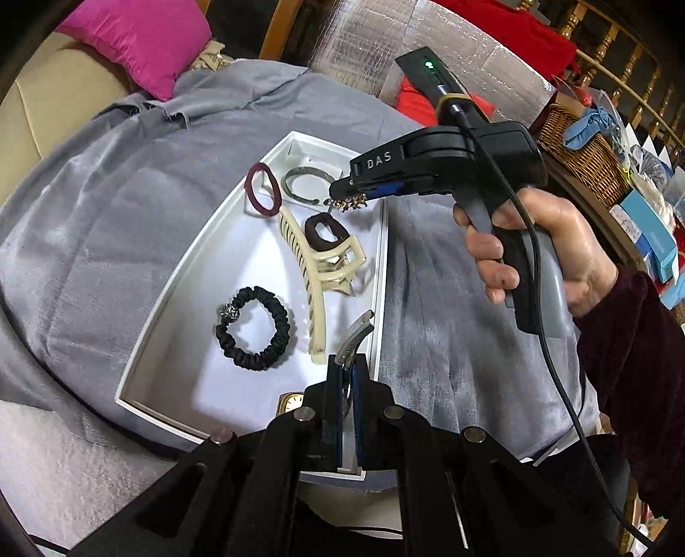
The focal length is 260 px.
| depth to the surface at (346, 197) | 228 mm |
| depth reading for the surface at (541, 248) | 124 mm |
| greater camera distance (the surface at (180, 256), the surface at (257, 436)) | The surface at (180, 256) |
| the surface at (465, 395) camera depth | 208 mm |
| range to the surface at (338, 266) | 202 mm |
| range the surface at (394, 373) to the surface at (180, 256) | 197 mm |
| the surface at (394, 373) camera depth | 191 mm |
